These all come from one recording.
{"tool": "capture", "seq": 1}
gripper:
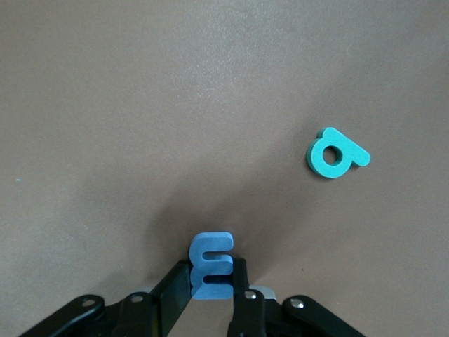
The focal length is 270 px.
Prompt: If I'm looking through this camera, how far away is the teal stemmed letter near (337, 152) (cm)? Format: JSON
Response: {"result_cm": 15.3}

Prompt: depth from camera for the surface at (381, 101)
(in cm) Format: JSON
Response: {"result_cm": 15.3}

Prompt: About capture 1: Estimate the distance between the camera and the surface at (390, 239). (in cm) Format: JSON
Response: {"result_cm": 16.3}

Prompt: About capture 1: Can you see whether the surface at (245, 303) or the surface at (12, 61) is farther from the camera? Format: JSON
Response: {"result": "surface at (12, 61)"}

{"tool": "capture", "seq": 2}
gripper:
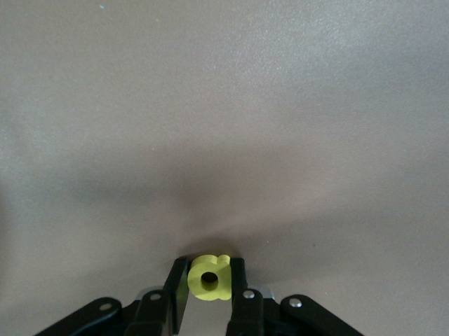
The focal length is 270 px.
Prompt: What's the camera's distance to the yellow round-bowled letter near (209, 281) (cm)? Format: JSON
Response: {"result_cm": 15.4}

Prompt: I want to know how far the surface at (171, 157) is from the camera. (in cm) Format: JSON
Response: {"result_cm": 14.2}

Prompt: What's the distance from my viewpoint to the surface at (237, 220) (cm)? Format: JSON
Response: {"result_cm": 14.9}

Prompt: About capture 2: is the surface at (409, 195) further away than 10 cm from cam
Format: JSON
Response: {"result": true}

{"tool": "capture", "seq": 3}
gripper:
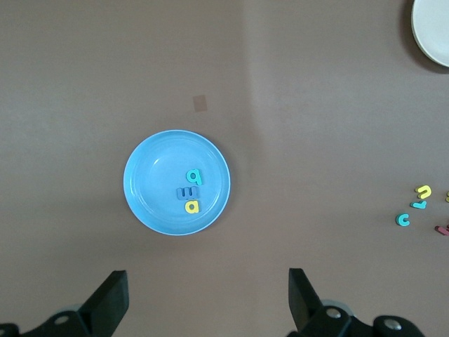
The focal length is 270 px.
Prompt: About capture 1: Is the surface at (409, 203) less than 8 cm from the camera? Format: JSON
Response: {"result": false}

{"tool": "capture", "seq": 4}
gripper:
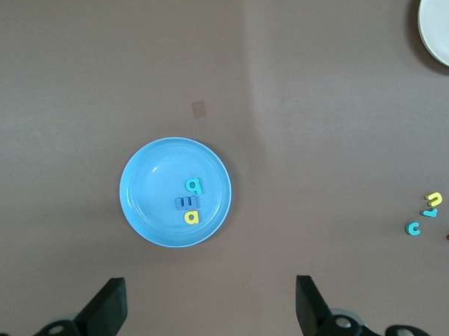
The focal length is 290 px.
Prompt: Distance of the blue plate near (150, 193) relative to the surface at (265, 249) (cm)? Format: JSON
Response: {"result_cm": 24.0}

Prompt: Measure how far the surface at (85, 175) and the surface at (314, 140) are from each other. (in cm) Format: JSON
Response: {"result_cm": 42.8}

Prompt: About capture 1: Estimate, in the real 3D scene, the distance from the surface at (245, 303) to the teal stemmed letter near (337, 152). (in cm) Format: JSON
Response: {"result_cm": 9.5}

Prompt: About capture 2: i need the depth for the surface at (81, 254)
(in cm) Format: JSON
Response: {"result_cm": 15.4}

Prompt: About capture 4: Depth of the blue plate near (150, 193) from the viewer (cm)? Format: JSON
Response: {"result_cm": 53.0}

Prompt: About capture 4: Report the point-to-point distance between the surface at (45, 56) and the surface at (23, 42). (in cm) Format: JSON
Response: {"result_cm": 4.4}

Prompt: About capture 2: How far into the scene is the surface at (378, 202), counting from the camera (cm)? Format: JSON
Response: {"result_cm": 14.7}

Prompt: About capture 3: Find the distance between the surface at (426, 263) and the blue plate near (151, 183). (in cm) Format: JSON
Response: {"result_cm": 58.2}

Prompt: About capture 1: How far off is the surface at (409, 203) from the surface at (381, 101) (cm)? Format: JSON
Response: {"result_cm": 6.4}

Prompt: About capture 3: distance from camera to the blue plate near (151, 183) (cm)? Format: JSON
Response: {"result_cm": 52.2}

